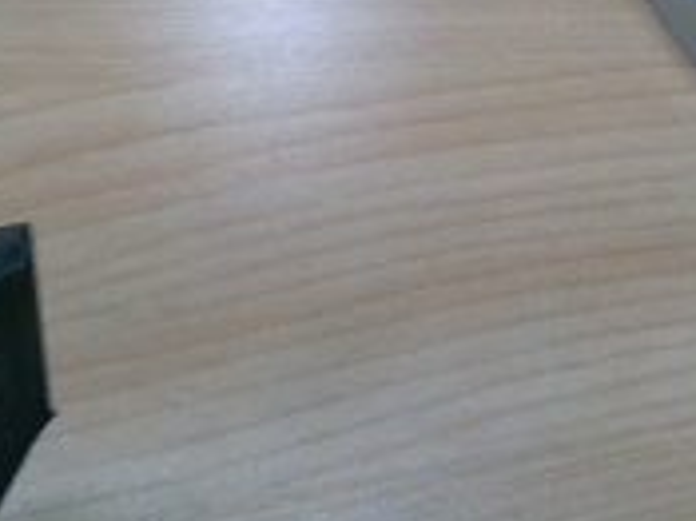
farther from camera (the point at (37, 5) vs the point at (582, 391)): The point at (37, 5)
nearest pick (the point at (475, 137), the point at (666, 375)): The point at (666, 375)
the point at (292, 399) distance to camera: 129 millimeters
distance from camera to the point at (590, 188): 169 millimeters
